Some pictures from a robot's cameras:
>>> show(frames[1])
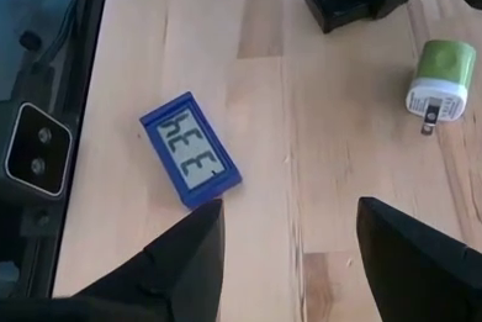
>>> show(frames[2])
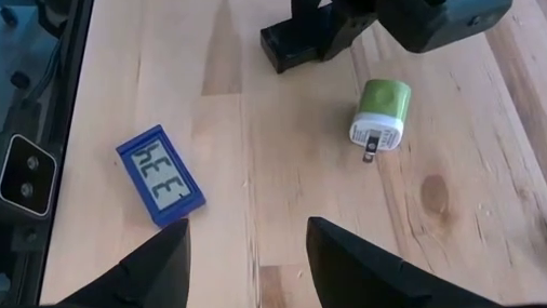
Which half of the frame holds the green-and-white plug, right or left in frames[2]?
right
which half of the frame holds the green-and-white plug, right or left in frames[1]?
right
